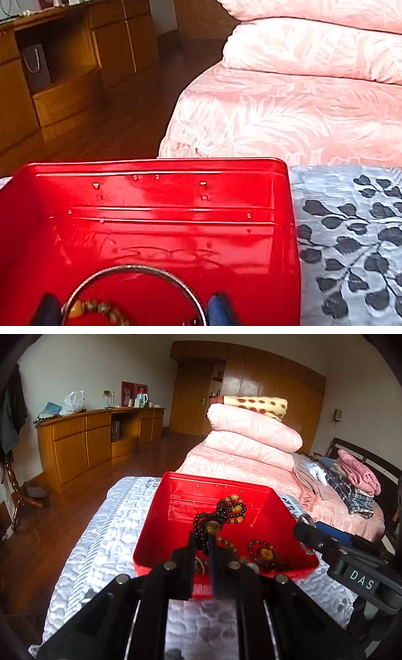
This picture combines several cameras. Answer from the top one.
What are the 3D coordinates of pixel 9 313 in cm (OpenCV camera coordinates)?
(-15.2, 12.0, 25.8)

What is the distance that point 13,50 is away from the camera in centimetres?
163.8

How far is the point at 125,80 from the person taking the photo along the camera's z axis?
2577 mm

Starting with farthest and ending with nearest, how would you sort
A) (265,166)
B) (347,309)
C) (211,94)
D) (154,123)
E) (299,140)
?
(154,123), (211,94), (299,140), (265,166), (347,309)

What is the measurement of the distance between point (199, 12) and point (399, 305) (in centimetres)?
403.6

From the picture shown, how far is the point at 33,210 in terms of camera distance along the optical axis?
0.34m

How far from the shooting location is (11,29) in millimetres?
1610

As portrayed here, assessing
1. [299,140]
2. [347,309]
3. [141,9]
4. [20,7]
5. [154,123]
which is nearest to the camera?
[347,309]

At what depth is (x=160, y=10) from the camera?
3.75m

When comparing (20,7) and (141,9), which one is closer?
(20,7)

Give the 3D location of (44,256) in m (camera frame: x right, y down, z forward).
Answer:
(-0.144, 0.086, 0.320)

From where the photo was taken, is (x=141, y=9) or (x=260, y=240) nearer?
(x=260, y=240)

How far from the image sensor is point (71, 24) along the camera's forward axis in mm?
2148

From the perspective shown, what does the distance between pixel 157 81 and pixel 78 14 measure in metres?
0.77

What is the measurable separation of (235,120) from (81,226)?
0.48m

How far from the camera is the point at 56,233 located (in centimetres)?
35.1

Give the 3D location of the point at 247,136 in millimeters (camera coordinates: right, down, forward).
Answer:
(97, -55, 773)

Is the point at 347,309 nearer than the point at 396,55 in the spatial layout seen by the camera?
Yes

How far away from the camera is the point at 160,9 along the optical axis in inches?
148.56

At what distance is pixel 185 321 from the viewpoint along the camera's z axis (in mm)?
239

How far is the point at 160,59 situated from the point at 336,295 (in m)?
3.26

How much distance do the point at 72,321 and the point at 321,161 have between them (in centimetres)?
60.2

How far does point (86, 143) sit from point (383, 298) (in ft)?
5.78
